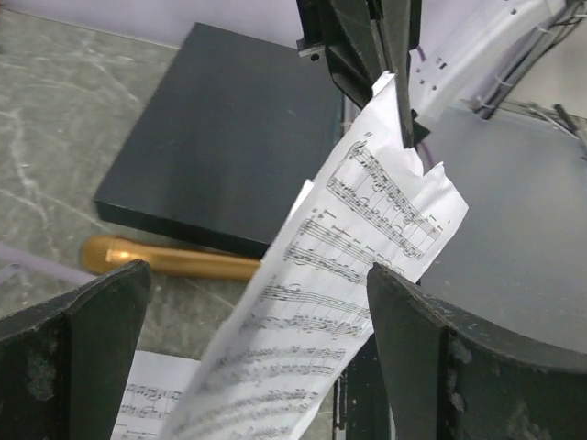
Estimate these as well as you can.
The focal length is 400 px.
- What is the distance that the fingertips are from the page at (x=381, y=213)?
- 11.7 centimeters.
